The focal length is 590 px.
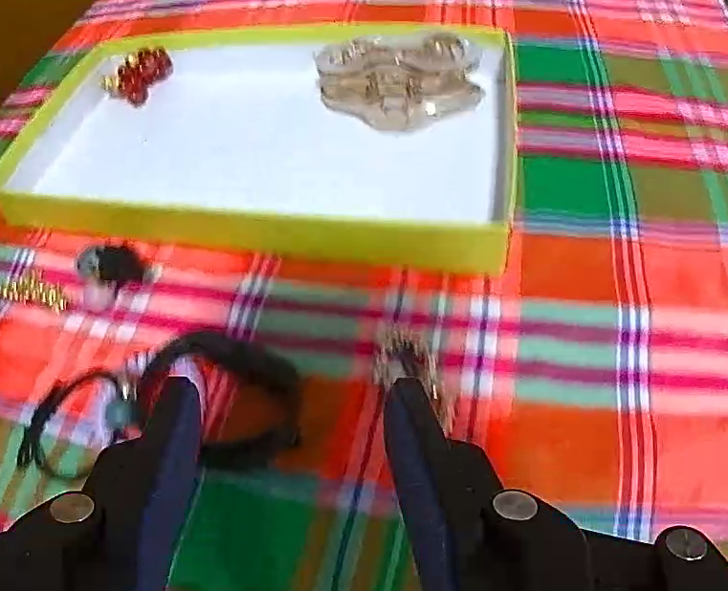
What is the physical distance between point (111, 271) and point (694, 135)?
31.9 centimetres

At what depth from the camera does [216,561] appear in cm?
19.1

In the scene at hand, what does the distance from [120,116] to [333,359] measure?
0.758 feet

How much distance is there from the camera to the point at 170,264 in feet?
0.90

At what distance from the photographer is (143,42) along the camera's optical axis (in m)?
0.35

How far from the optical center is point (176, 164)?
31.2 cm

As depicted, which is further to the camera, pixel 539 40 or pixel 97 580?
pixel 539 40

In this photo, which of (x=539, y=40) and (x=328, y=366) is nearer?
(x=328, y=366)

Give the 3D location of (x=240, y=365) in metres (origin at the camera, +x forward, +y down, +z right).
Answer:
(0.224, 0.028, -0.047)

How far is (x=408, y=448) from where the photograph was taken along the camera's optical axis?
0.10 m

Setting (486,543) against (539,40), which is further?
(539,40)

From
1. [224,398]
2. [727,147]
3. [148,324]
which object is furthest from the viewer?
[727,147]

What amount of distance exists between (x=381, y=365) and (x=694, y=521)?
13.8 centimetres

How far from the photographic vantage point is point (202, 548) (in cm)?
19.4

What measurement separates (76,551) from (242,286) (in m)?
0.20

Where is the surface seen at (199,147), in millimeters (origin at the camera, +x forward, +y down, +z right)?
(319, -84, -93)

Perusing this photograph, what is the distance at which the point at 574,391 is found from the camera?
0.22 m

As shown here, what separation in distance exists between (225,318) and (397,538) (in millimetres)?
119

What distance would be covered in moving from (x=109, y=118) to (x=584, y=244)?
0.978 ft

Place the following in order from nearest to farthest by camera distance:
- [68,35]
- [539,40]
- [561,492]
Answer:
[561,492]
[539,40]
[68,35]

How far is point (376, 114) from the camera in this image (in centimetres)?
30.3

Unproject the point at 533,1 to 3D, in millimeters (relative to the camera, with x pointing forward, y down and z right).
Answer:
(380, -210, 130)

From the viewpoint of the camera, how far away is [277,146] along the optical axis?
0.31 meters
